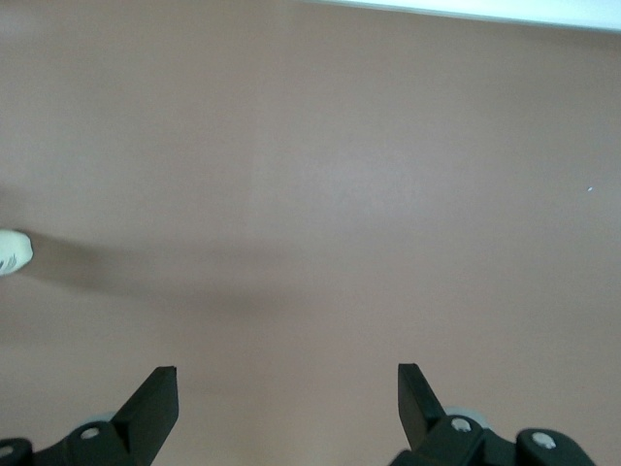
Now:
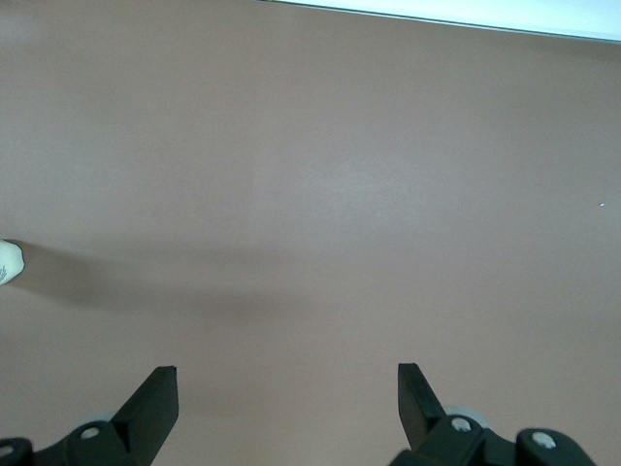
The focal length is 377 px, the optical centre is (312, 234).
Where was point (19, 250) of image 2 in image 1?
[28, 240]
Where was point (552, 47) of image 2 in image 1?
[541, 35]
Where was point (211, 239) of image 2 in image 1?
[211, 227]
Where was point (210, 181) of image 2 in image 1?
[210, 171]
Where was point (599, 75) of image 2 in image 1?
[586, 62]
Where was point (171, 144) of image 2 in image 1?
[172, 135]
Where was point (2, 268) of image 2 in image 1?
[12, 256]
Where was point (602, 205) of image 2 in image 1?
[591, 189]
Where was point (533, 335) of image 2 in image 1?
[525, 317]
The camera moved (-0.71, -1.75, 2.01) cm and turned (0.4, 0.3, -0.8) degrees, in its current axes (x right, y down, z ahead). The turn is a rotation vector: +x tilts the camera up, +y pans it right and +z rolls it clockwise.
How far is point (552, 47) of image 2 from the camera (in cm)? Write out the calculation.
In image 1: (541, 35)
Lens distortion: small
With the camera's turn undone = (541, 35) rotated by (-0.4, -0.3, 0.8) degrees = (540, 42)
Disparity in x = 540 − 552 = -12 px
Pixels from centre = 540 − 312 = 228 px
Depth = (focal length × move right − pixels from centre × move ahead) ÷ disparity = (377 × (-0.71) − 228 × 2.01) ÷ (-12) = (-267.67 − 458.28) ÷ (-12) = -725.95 ÷ (-12) = 60.5 cm
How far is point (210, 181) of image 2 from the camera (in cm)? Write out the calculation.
In image 1: (210, 171)
Lens distortion: small
With the camera's turn undone = (210, 171) rotated by (-0.4, -0.3, 0.8) degrees = (209, 172)
Disparity in y = 172 − 181 = -9 px, too small to triangulate
Depth ≈ 60.2 cm
